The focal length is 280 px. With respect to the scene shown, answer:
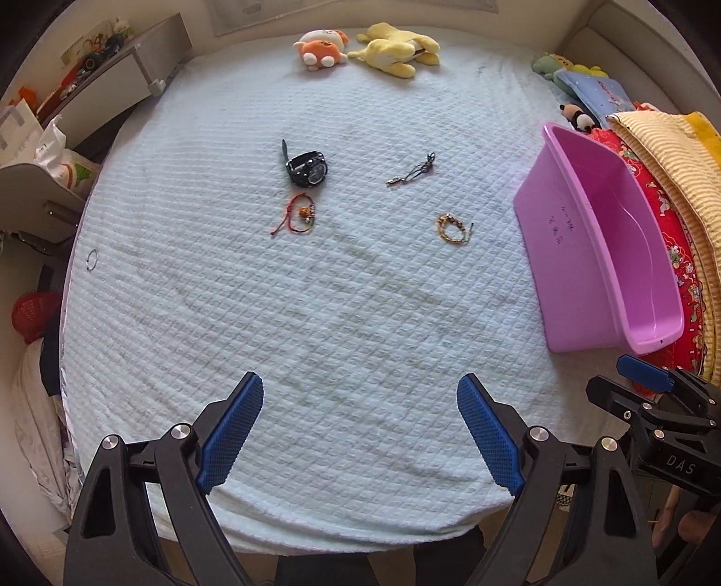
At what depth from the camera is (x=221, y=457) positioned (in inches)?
2.85

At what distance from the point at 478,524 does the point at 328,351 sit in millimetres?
385

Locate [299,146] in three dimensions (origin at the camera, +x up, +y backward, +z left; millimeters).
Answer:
(304, -473, 120)

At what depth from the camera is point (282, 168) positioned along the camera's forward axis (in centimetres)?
45.1

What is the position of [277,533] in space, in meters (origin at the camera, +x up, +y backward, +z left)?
(-0.338, -0.285, 0.123)

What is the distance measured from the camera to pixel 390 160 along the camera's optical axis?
46.8 centimetres

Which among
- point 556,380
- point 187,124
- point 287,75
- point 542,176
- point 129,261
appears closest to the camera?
point 542,176

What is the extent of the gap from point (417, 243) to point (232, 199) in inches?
13.08

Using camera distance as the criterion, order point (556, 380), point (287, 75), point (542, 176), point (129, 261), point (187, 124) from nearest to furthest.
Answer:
point (542, 176) → point (556, 380) → point (129, 261) → point (187, 124) → point (287, 75)

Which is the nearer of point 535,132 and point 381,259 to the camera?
point 381,259

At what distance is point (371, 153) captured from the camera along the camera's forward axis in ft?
1.55

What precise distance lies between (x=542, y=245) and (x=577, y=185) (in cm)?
13.3

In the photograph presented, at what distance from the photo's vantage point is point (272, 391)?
0.35 meters

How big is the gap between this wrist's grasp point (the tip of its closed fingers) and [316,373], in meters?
0.25

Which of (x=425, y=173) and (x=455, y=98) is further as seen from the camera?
(x=455, y=98)

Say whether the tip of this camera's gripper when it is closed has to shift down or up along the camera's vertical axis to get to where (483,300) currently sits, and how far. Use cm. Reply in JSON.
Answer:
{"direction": "up", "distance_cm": 3.6}

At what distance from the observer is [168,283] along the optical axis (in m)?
0.39

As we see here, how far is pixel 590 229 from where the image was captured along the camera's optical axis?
237mm

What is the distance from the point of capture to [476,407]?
0.10 metres

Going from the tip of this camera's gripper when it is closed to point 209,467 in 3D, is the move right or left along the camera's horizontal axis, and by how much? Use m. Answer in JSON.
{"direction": "left", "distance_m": 0.045}

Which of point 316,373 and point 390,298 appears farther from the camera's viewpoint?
point 390,298

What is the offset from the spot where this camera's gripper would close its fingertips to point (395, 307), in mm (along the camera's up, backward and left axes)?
(26, -261, -50)

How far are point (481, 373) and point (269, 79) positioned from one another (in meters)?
0.86

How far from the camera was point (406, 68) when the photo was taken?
1.758 ft

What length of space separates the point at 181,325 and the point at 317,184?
1.079 feet

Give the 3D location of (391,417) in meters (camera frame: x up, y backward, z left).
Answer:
(-0.155, -0.348, -0.041)

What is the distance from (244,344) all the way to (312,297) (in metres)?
0.12
